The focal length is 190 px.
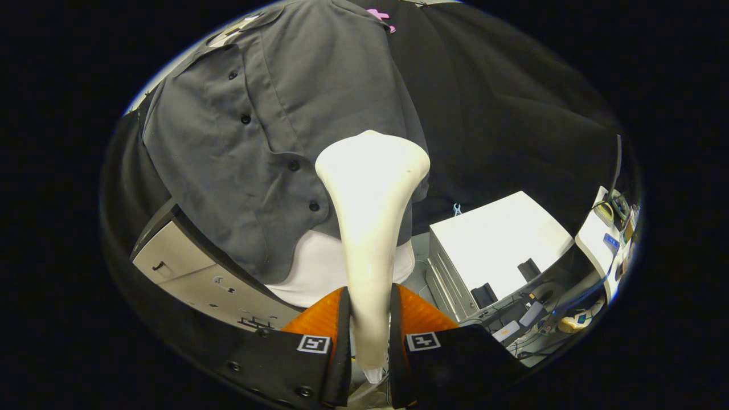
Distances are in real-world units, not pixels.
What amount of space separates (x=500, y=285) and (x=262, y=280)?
65.6 cm

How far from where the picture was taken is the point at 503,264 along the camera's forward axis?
48.1cm

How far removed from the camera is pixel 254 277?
329 millimetres

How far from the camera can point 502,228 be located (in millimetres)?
595

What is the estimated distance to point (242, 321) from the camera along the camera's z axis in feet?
1.760

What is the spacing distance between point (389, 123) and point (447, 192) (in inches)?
43.15

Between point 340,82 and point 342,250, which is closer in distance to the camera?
point 340,82

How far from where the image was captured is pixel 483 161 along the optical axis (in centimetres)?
97.6

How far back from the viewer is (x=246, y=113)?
0.174 metres

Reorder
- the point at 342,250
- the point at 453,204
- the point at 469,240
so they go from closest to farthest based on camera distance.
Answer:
the point at 342,250 → the point at 469,240 → the point at 453,204

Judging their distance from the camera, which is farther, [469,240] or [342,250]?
[469,240]

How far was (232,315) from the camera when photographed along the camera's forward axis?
0.504 metres

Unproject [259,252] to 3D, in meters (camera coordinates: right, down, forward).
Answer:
(-0.194, 0.081, 0.284)

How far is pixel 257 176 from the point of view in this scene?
0.748ft

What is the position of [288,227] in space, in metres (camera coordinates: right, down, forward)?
(-0.129, 0.027, 0.280)

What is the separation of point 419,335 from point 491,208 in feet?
2.666

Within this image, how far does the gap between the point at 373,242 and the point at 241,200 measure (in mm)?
231
